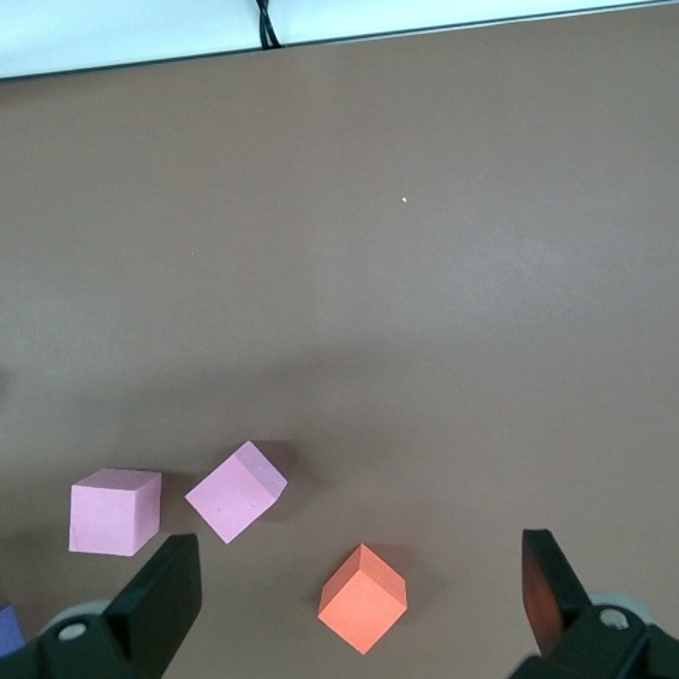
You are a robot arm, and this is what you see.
- If the image were displayed upside down on a monitor, which of the small matte purple foam cube @ (245, 484) or the orange block @ (364, 597) would a viewer see further up the screen?
- the orange block
- Which side of the orange block @ (364, 597), left or right as the camera sees it, would you poke so that it slides farther from the small pink block @ (116, 501)?
- left
- Of the small pink block @ (116, 501) or the orange block @ (364, 597), which one would someone be wrong to call the one on the left in this photo?
- the orange block
